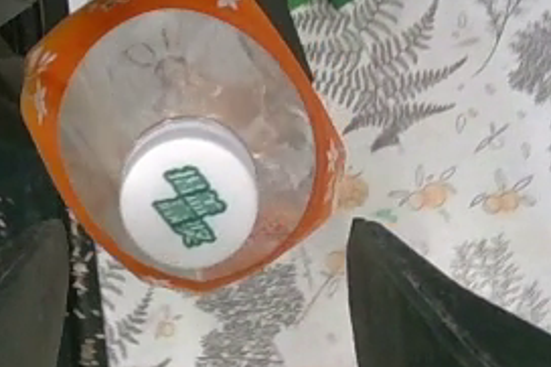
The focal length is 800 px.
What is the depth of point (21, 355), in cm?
11.1
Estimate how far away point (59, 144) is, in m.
0.218
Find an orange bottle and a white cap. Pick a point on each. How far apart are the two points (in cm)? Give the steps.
Orange bottle: at (181, 126), depth ≈ 17.1 cm
White cap: at (189, 195), depth ≈ 16.7 cm
Gap in the image plane ≈ 1.5 cm
Depth gap = 17.1 − 16.7 = 0.4 cm
Straight-line distance = √(gap in the image plane² + depth gap²) = √(1.5² + 0.4²) = 1.6 cm
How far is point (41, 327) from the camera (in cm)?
12.4
